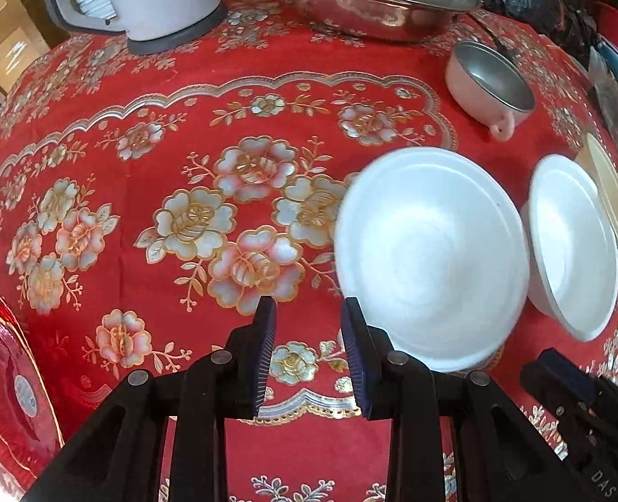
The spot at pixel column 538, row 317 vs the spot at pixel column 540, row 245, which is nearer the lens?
the spot at pixel column 540, row 245
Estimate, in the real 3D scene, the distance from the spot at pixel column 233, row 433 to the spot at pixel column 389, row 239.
16.7 cm
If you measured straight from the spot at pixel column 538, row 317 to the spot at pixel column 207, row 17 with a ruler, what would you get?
46.6 cm
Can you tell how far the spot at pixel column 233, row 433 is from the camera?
15.2 cm
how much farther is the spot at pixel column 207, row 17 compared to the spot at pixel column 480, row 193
6.6 cm
